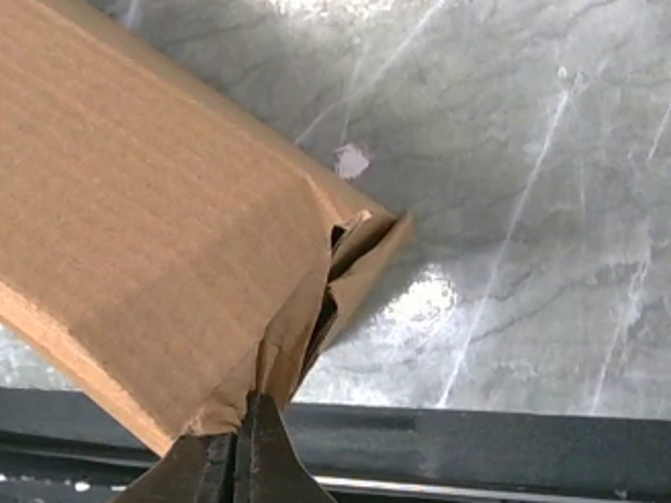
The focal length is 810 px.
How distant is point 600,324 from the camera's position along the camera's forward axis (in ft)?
0.711

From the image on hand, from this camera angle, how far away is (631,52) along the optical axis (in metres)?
0.204

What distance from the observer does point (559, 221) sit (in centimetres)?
21.5

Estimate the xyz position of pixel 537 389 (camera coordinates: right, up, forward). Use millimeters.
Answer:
(55, -39, 225)

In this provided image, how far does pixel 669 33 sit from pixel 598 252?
54 mm

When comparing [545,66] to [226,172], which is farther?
[545,66]

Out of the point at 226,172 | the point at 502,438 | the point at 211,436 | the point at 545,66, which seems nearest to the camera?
the point at 211,436

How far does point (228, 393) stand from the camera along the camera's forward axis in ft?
0.412

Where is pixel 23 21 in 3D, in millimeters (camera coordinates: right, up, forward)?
(-56, 41, 144)

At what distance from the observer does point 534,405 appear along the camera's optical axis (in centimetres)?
22.6

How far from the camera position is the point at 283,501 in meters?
0.091

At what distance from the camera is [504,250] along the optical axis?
221mm

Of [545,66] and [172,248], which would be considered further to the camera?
[545,66]

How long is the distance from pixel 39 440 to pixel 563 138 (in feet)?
0.690

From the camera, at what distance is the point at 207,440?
0.114 m

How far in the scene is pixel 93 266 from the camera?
4.93 inches

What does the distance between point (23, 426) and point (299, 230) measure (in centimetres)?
20.0

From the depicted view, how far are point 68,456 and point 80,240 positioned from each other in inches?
7.36

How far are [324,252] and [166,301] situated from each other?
0.097ft

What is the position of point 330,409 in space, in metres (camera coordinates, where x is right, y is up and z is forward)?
(-0.002, -0.049, 0.247)

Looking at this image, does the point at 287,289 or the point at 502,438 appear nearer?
the point at 287,289

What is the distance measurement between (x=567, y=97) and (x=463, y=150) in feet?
0.094

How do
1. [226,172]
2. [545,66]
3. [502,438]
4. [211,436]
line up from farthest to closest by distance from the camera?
[502,438] > [545,66] > [226,172] > [211,436]
